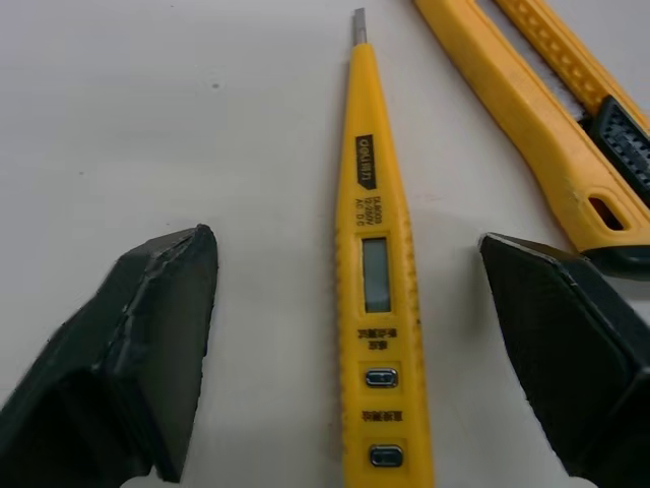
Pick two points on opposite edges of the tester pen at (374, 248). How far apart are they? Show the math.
Actual size: about 1.7 cm
Endpoints: (336, 250), (412, 247)
Size in pixels = sqrt((412 - 336)^2 + (250 - 247)^2) = 76 px
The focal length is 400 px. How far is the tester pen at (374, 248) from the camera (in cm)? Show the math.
Depth = focal length * actual size / size in pixels = 400 * 1.7 / 76 = 8.9 cm
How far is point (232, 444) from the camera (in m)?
0.083
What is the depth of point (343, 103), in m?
0.117
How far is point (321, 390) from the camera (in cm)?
8.9
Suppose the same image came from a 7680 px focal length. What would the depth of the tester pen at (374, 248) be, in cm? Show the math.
Depth = focal length * actual size / size in pixels = 7680 * 1.7 / 76 = 171.8 cm
